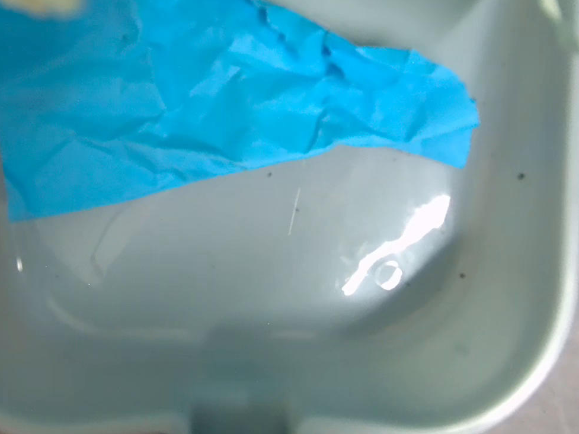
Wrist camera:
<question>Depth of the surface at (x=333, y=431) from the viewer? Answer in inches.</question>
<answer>3 inches</answer>
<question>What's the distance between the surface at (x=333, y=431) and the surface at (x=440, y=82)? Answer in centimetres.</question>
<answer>7 centimetres</answer>
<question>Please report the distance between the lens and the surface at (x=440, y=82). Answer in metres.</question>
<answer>0.08 metres</answer>
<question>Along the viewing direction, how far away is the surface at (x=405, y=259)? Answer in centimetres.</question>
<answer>10 centimetres</answer>
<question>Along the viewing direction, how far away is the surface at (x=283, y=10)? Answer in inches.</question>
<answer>3 inches</answer>
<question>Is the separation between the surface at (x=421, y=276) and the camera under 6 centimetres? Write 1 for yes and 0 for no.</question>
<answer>0</answer>
